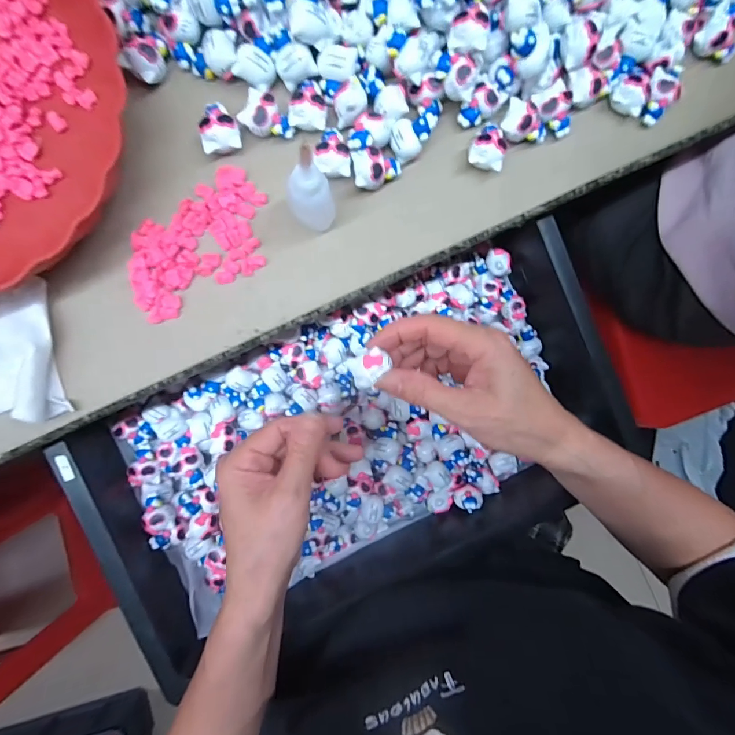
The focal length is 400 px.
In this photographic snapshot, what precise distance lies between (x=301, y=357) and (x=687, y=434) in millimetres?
1171

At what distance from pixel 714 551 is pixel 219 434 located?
1.233 feet

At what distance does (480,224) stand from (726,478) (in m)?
1.216

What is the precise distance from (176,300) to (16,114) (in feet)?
0.499

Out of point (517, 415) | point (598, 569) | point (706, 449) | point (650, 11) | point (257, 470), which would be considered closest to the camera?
point (517, 415)

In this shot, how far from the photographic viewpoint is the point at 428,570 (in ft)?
1.127

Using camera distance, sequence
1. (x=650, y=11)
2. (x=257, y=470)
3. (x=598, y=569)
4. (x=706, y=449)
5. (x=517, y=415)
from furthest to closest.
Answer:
(x=706, y=449) > (x=598, y=569) > (x=650, y=11) > (x=257, y=470) > (x=517, y=415)

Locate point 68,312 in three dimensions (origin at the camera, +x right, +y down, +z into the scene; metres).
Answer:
(-0.206, -0.038, 0.273)

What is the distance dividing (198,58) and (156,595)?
428 mm

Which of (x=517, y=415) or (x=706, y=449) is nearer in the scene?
(x=517, y=415)

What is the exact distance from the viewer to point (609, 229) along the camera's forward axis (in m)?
0.476

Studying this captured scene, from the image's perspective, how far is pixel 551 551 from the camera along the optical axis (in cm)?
41.9

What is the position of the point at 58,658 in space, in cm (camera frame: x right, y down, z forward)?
(-59.6, 56.1, 76.3)

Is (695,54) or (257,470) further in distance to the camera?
(695,54)

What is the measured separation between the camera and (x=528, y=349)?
400 millimetres

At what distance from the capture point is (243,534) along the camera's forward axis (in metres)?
0.232

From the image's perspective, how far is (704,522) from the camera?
269 millimetres

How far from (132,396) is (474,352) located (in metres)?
0.235

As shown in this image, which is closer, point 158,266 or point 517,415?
point 517,415

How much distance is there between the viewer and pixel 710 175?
40.0cm

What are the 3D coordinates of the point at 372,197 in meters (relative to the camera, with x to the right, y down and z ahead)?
(0.004, -0.127, 0.296)

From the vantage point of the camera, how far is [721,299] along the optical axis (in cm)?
41.5

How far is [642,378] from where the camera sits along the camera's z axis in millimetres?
594
